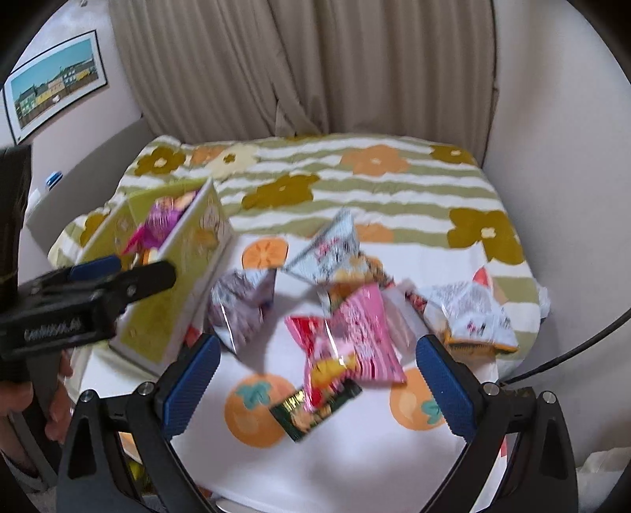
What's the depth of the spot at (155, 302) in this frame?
~22.8 cm
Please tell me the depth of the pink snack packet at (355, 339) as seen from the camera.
~21.1 cm
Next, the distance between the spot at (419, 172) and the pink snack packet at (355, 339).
~75.7 cm
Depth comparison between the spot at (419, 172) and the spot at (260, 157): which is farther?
The spot at (260, 157)
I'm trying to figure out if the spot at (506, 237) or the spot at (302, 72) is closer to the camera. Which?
The spot at (506, 237)
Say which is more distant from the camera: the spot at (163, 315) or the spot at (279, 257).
The spot at (279, 257)
